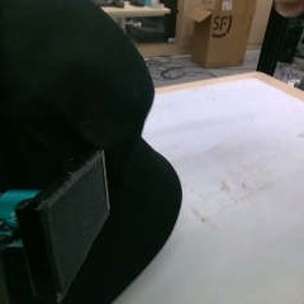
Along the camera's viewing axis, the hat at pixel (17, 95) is 6.1 in out.
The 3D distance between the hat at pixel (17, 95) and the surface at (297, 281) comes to 12.3 in.
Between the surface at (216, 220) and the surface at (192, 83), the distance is 18.8 in.
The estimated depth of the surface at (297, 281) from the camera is 11.1 in.
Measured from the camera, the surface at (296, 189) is 15.8 in away.
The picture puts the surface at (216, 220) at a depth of 13.8 in.
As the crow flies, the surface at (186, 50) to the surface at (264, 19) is 38.8 in.
